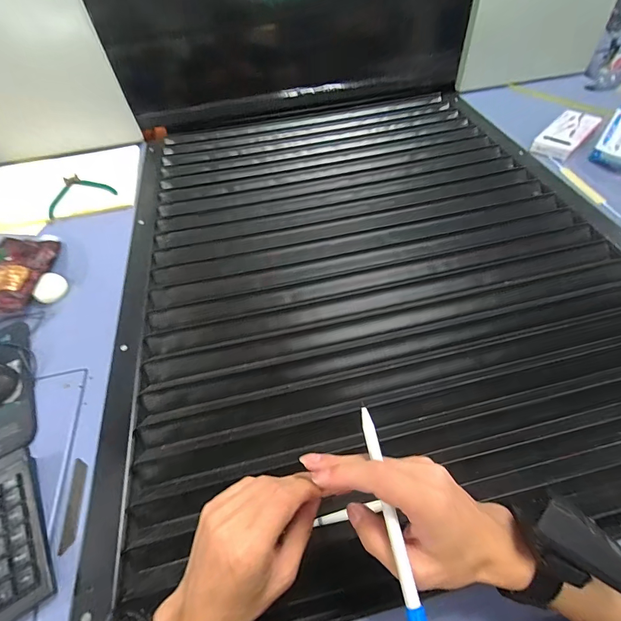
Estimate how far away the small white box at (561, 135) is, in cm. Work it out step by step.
Edge pixels: (529, 151), (601, 118)
Actual span across the view: about 15.9 cm
Span in the image = sqrt((601 - 529)^2 + (151 - 118)^2) = 79 px
Focal length: about 340 px
Depth = focal length * actual span / span in the image = 340 * 15.9 / 79 = 68.4 cm
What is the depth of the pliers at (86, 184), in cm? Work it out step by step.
Edge pixels: (48, 219), (117, 191)
Actual span across the view: about 15.0 cm
Span in the image = sqrt((117 - 48)^2 + (219 - 191)^2) = 74 px
Depth = focal length * actual span / span in the image = 340 * 15.0 / 74 = 68.9 cm
